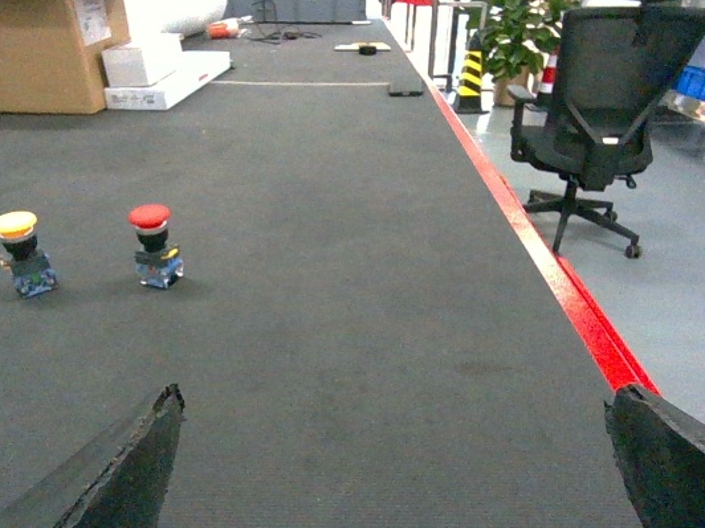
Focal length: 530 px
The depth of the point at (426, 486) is 0.343 m.
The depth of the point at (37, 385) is 0.413 m.
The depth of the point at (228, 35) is 2.298 m.
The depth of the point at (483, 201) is 0.776 m.
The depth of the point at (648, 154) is 2.171 m.
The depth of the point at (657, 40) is 1.864 m.
